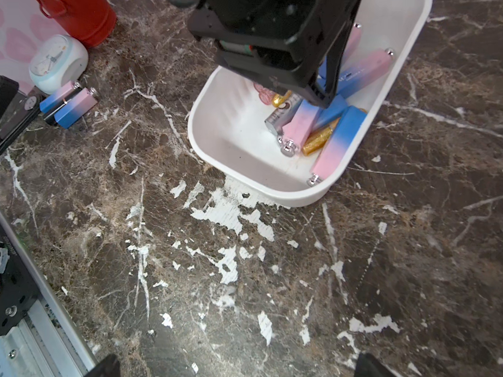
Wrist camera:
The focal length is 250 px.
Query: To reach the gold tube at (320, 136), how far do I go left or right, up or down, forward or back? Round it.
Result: 9 cm right; 3 cm up; 20 cm forward
